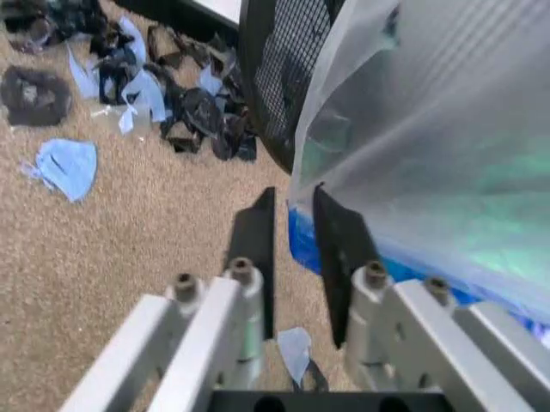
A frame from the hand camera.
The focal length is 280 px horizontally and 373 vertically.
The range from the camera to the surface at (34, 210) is 0.287 metres.
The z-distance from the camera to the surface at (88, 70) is 0.350 metres.
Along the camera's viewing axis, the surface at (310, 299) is 0.454 metres out.
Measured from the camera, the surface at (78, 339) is 0.280 metres away.
